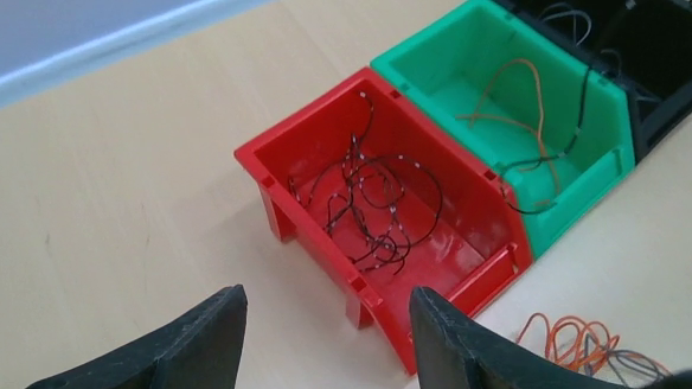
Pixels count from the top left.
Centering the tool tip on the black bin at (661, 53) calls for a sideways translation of 28.0cm to the right.
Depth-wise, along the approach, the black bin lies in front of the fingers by 29.3cm.
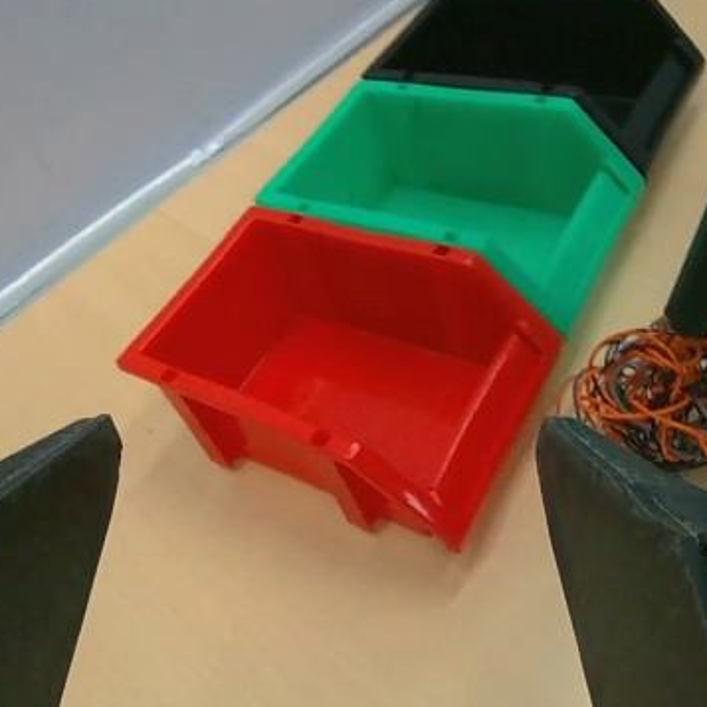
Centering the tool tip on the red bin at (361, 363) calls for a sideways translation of 0.9cm to the right.
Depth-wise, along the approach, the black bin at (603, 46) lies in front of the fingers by 39.1cm.
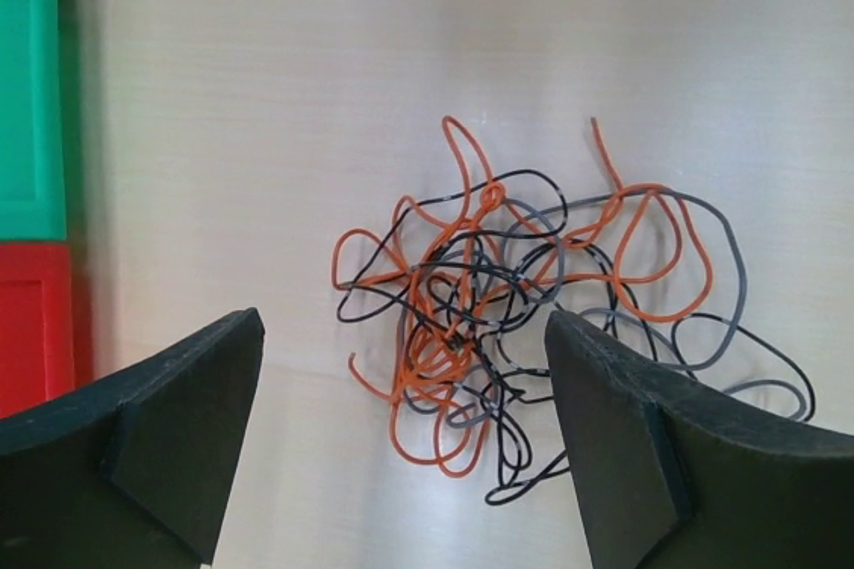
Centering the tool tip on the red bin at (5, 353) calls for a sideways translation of 15.3cm to the left.
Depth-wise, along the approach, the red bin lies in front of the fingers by 3.0cm.
